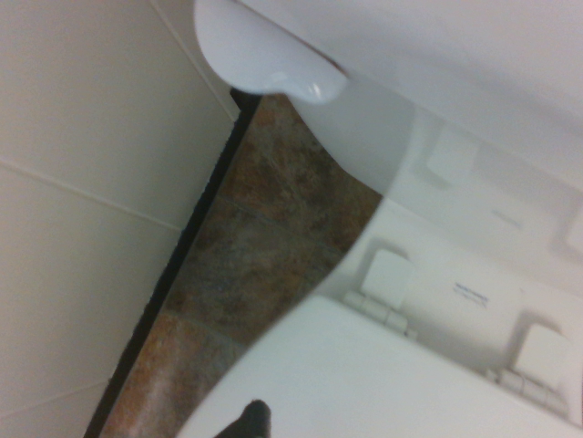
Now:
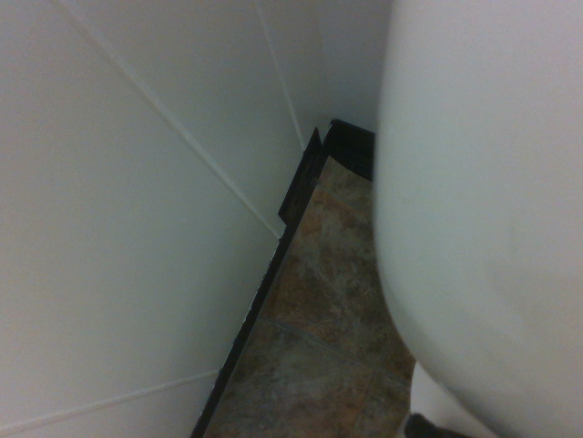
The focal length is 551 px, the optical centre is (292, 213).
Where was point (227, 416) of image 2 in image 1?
[190, 279]
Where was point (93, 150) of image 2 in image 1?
out of view
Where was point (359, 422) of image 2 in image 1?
[301, 286]
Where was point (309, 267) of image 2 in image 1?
[264, 156]
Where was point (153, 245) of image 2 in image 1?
[112, 70]
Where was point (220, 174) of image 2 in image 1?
[170, 30]
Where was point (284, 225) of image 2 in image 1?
[238, 109]
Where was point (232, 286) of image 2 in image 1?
[189, 148]
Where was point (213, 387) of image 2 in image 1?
[176, 245]
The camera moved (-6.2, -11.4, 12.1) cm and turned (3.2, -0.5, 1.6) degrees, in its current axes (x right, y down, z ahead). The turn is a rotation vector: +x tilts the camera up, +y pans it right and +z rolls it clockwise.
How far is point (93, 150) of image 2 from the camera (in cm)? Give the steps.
In image 1: out of view, so can't triangulate
Depth by eye ≈ 27.3 cm
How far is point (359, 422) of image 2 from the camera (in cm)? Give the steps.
In image 1: (301, 286)
Lens distortion: small
With the camera's turn undone = (301, 286) rotated by (-3.2, 0.5, -1.6) degrees = (308, 317)
Shift in y = 317 − 422 = -105 px
Pixels from centre = 317 − 213 = 104 px
Depth = (focal length × move down − pixels from centre × move ahead) ÷ shift = (551 × (-11.4) − 104 × 12.1) ÷ (-105) = (-6281.4 − 1258.4) ÷ (-105) = -7539.8 ÷ (-105) = 71.8 cm
